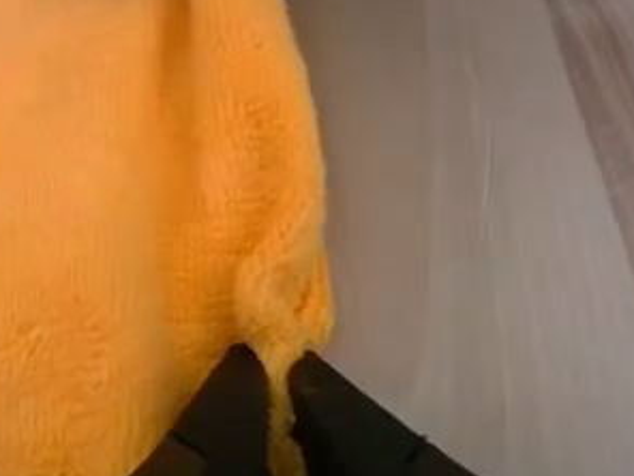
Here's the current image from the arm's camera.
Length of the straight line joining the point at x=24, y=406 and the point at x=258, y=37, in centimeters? approx. 7.6 cm
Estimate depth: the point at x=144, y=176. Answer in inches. approx. 4.9 in
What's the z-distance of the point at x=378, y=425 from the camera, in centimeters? approx. 7.9 cm
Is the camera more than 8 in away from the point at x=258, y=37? no
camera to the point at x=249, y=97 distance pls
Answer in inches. approx. 4.8 in
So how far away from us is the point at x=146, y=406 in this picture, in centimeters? approx. 10.6 cm
